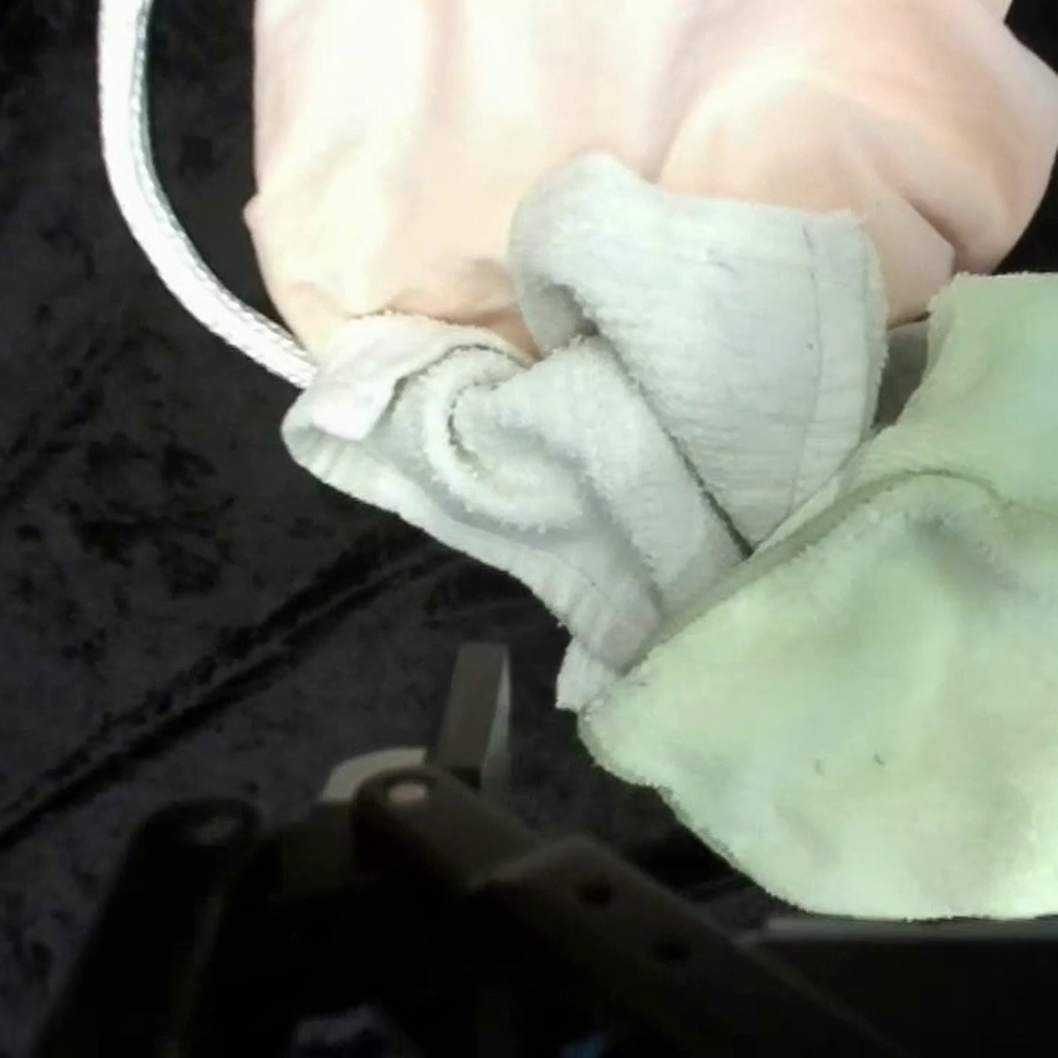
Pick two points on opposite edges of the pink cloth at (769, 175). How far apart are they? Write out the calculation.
Actual span ≈ 22.1 cm
Endpoints: (256, 175), (1048, 175)
Span in the image = 1048 - 256 = 792 px
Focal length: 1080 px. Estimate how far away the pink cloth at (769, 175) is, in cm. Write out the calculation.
Depth = focal length × actual span / span in the image = 1080 × 22.1 / 792 = 30.1 cm
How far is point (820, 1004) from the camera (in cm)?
7.6
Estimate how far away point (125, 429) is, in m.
0.362
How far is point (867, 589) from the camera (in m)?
0.239
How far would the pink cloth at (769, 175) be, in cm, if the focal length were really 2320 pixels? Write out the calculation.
Depth = focal length × actual span / span in the image = 2320 × 22.1 / 792 = 64.7 cm
